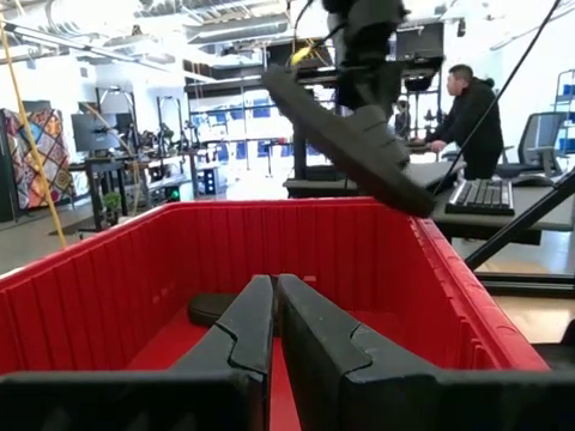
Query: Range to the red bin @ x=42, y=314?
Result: 40.3cm
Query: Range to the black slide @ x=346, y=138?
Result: 41.3cm
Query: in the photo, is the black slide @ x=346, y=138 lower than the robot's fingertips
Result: no
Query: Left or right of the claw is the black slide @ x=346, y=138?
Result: right
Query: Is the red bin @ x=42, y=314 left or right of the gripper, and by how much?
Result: left by 21.3cm
